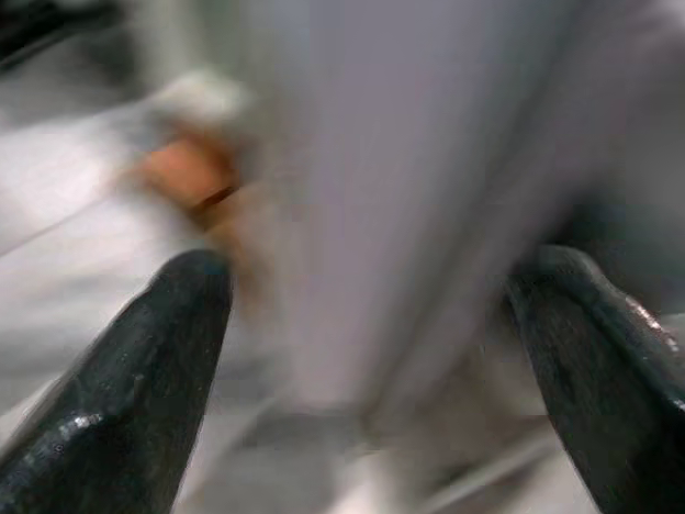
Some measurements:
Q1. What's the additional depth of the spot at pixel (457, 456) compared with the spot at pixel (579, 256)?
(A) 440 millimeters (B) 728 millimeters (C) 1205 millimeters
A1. B

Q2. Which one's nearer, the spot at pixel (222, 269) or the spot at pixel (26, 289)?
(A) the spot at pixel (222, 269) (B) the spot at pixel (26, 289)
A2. A

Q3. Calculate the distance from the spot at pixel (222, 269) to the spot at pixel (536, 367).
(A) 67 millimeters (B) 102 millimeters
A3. A

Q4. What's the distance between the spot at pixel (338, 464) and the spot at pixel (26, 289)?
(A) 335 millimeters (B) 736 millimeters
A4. B

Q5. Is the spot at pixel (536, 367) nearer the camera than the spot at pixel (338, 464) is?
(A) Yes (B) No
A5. A

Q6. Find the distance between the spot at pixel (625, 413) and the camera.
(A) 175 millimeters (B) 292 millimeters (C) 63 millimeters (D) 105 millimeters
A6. C

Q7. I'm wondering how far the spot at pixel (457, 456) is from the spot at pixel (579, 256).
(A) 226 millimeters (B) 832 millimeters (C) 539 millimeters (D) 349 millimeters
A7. B

